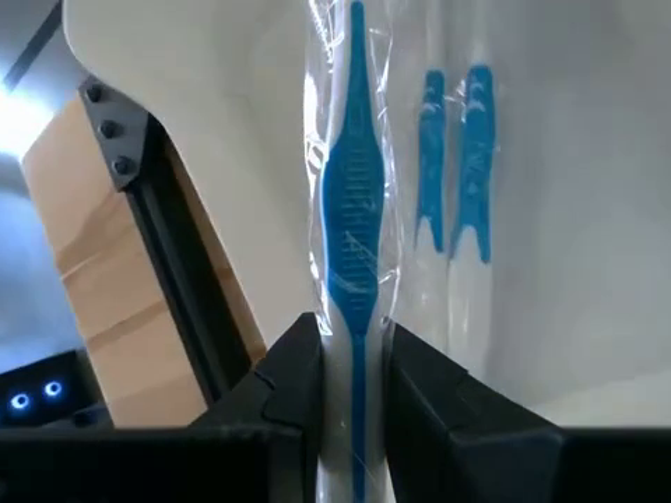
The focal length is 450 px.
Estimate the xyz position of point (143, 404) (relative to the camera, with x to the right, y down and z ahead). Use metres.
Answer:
(-0.118, 0.094, 0.268)

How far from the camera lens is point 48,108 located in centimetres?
163.2

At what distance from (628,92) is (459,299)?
80 mm

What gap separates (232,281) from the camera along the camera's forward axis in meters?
0.22

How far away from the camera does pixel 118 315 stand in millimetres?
269

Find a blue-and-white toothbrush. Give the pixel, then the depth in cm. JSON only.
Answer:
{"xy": [351, 182], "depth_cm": 8.5}

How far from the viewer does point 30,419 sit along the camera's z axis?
1.49 meters

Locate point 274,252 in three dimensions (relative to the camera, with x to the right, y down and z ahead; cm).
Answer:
(-2.2, 0.0, 16.1)

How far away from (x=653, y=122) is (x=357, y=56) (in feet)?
0.33

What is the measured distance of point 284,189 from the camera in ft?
0.58

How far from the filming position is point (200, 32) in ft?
0.54

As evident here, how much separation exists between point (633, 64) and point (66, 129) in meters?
0.29

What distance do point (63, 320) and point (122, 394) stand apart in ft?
5.86

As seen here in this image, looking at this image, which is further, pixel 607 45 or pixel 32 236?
pixel 32 236

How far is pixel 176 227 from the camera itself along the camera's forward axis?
0.22 m

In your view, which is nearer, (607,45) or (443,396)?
(443,396)

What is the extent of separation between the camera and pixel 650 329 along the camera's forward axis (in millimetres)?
143

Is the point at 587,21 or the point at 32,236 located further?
the point at 32,236
